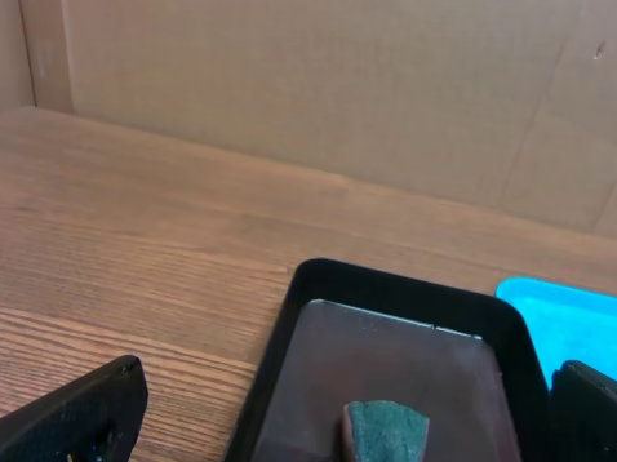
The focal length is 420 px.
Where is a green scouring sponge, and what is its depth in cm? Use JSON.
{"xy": [384, 427], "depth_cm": 24.1}
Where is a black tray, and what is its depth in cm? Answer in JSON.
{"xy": [461, 311], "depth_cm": 35.6}
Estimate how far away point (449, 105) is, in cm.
56.4
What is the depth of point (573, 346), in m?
0.380
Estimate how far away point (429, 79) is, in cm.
55.2
